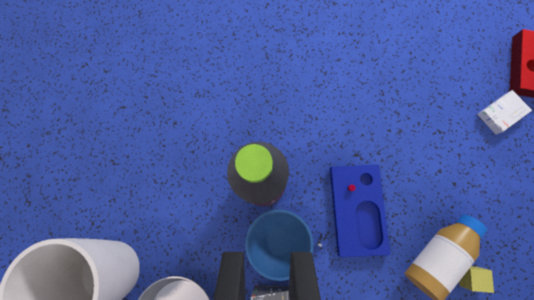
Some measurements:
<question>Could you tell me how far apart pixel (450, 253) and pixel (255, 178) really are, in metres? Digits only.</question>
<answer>0.26</answer>
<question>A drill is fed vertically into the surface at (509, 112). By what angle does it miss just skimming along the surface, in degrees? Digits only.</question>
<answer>90</answer>
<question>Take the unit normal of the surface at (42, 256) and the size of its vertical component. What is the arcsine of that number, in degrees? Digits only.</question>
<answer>5</answer>
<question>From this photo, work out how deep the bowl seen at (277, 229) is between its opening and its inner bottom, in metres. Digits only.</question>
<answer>0.04</answer>
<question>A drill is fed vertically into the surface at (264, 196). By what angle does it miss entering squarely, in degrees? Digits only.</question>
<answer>63</answer>
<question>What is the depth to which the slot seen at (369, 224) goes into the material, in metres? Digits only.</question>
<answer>0.01</answer>
